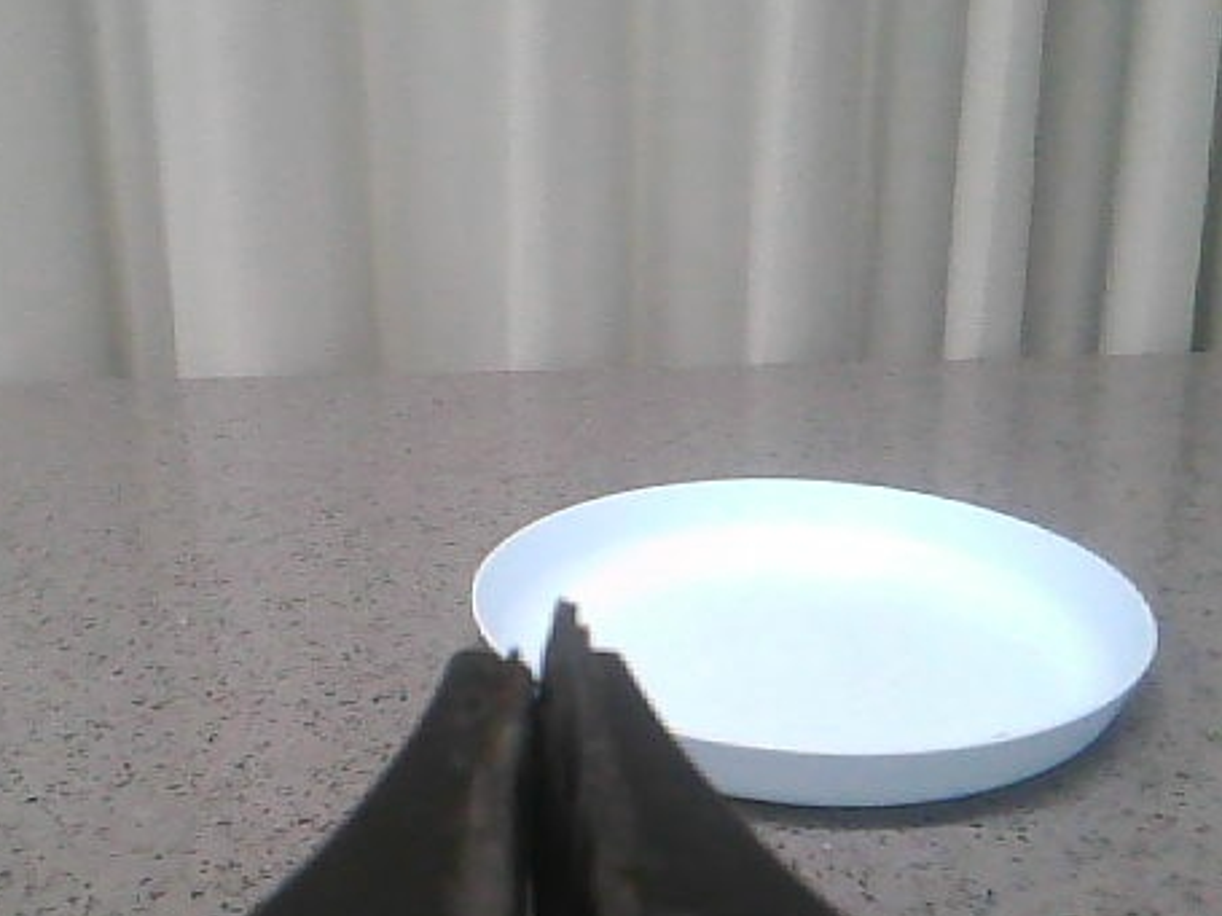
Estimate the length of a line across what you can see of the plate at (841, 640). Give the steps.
True span: about 17.6 cm
Opposite edges: (487, 642), (1156, 642)
Apparent span = 1156 - 487 = 669 px
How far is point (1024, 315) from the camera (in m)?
0.74
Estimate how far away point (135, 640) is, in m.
0.41
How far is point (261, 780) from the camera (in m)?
0.33
